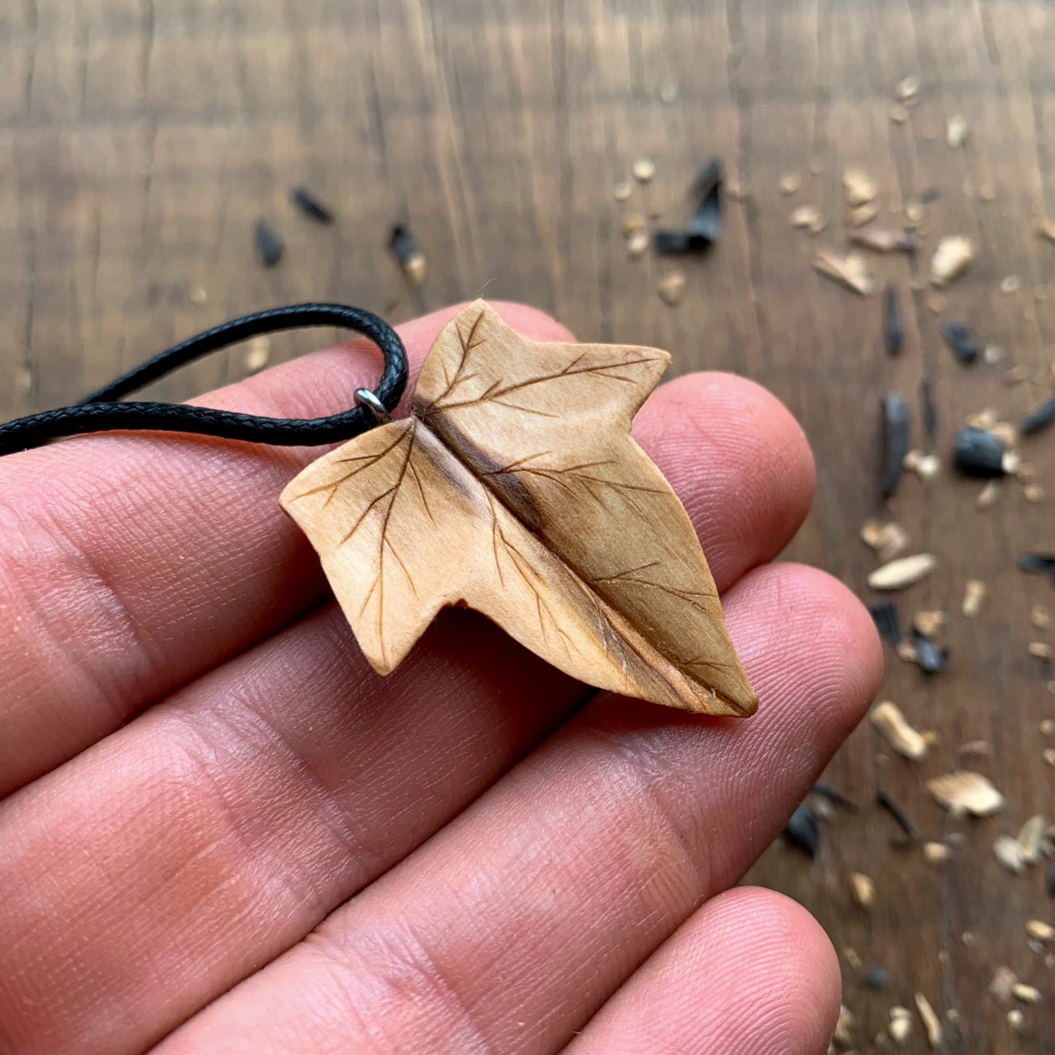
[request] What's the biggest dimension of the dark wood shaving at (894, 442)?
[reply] ~1 cm
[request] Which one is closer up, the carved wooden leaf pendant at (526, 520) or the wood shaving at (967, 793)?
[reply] the carved wooden leaf pendant
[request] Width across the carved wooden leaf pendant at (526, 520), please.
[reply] ~4 cm
